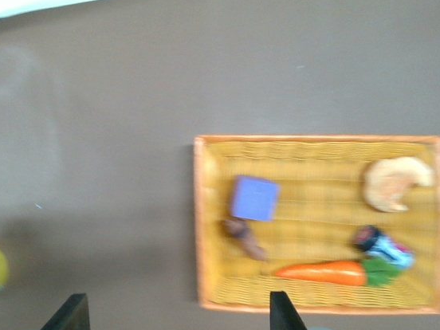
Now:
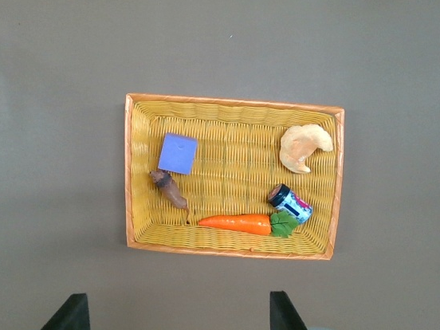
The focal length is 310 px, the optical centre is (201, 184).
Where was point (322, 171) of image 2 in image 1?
[419, 209]
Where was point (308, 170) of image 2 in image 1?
[402, 208]
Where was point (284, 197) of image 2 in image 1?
[375, 240]
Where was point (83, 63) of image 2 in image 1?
[141, 105]
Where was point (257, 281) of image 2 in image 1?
out of view
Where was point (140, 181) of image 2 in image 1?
[211, 230]
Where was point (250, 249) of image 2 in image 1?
[344, 304]
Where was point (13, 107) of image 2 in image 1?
[67, 155]
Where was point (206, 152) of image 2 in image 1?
[281, 194]
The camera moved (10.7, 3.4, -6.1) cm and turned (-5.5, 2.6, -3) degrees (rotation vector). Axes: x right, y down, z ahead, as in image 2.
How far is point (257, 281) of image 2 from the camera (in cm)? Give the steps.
Same point in image 1: out of view, so can't triangulate
Estimated depth ≈ 65.2 cm
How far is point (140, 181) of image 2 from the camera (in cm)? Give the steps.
Same point in image 1: (211, 230)
Lens distortion: small
Without the rotation = (211, 230) rotated by (5.5, -2.6, 3) degrees = (195, 200)
Disparity in x = 195 − 140 = 55 px
Pixels from centre = 195 − 201 = -6 px
Depth = (focal length × move right − pixels from centre × move ahead) ÷ disparity = (310 × 10.7 − (-6) × (-6.1)) ÷ 55 = (3317 − 36.6) ÷ 55 = 3280.4 ÷ 55 = 59.6 cm
